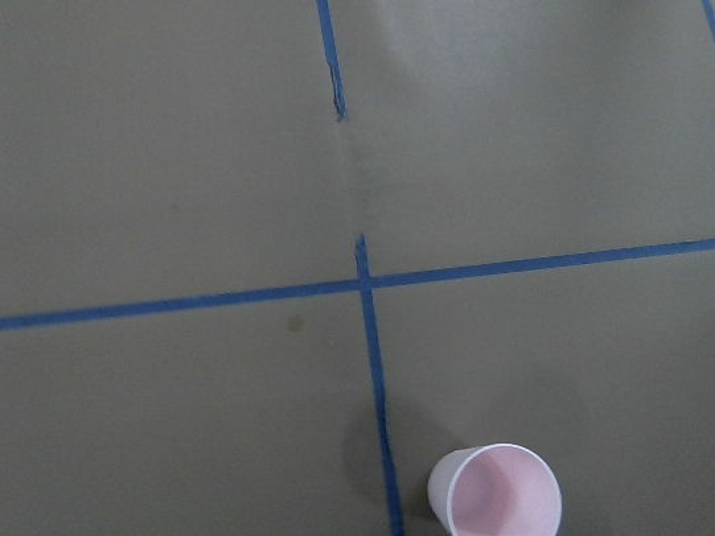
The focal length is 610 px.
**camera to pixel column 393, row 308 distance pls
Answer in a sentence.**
I'd estimate 490 mm.

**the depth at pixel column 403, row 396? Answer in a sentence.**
It's roughly 476 mm from the lens.

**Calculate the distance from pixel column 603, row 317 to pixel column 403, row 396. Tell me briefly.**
Just about 186 mm.

